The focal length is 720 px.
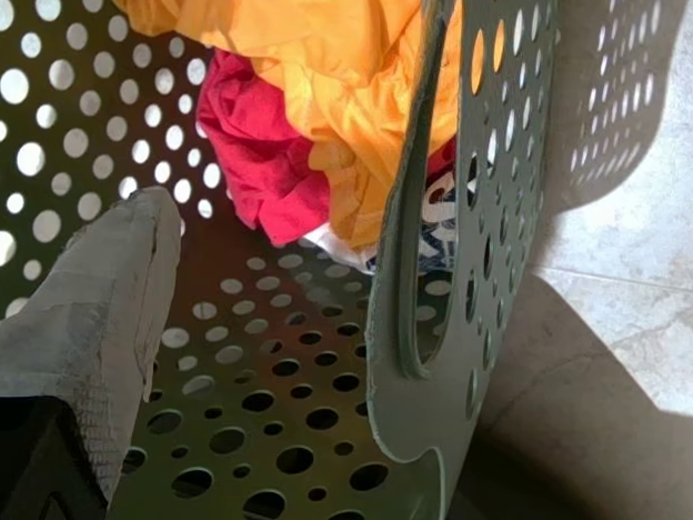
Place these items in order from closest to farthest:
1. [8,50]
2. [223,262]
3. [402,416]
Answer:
[402,416]
[8,50]
[223,262]

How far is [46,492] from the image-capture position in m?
0.080

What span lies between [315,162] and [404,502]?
0.717 ft

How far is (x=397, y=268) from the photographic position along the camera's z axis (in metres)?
0.159

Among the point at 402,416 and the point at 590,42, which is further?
the point at 590,42

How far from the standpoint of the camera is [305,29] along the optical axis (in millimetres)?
373

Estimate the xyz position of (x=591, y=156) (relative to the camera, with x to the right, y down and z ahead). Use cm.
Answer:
(16.7, -7.0, 48.0)

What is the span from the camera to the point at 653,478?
558 mm

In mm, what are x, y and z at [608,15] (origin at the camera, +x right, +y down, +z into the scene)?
(165, -154, 440)

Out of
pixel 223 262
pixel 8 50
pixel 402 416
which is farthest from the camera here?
pixel 223 262

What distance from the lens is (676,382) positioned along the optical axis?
518mm

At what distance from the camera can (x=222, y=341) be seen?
0.443 meters

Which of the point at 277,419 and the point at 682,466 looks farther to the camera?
the point at 682,466

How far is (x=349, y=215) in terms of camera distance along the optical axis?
456 millimetres

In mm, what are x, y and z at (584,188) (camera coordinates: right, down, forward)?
(165, -49, 491)

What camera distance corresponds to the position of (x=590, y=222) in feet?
1.638

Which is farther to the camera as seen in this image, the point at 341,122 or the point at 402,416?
the point at 341,122

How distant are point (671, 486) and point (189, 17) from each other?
1.599 feet

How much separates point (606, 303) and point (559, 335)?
0.152 feet

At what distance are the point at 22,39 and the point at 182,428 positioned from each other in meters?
0.214

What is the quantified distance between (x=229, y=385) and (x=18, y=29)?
0.214m

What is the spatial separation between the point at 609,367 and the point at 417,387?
39.9 centimetres

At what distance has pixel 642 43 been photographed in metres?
0.437
